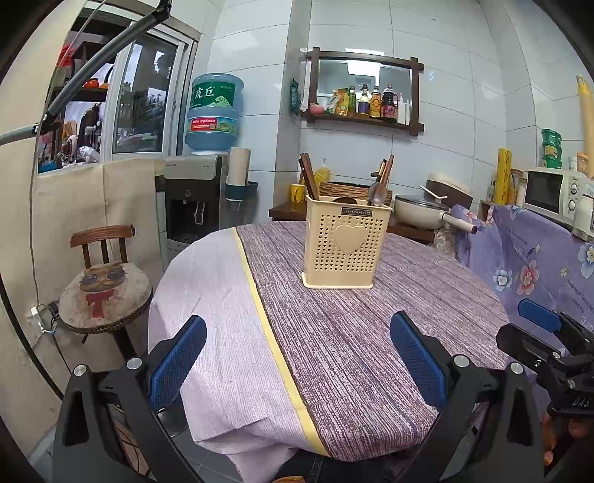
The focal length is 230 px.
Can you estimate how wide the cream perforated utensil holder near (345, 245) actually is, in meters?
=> 0.133 meters.
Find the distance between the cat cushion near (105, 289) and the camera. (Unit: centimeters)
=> 45.0 centimeters.
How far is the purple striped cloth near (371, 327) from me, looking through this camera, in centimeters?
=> 30.1 centimeters.
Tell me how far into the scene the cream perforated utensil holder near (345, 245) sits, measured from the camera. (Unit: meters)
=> 0.371 meters.
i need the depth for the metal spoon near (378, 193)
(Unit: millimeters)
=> 404 millimeters.
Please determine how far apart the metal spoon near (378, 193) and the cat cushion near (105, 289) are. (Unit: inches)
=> 28.0 inches.
